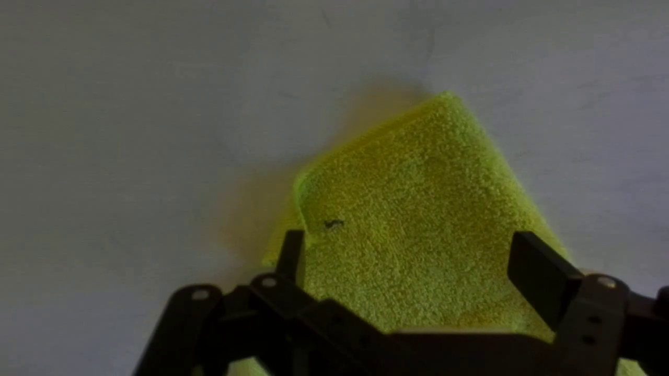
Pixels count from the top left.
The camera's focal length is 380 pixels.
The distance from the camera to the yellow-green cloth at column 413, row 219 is 21 centimeters.
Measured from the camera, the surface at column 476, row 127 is 20 centimeters away.
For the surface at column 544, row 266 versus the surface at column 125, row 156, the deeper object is the surface at column 125, row 156.
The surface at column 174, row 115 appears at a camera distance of 20 centimeters.
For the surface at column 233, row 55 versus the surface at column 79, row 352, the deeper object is the surface at column 79, row 352.
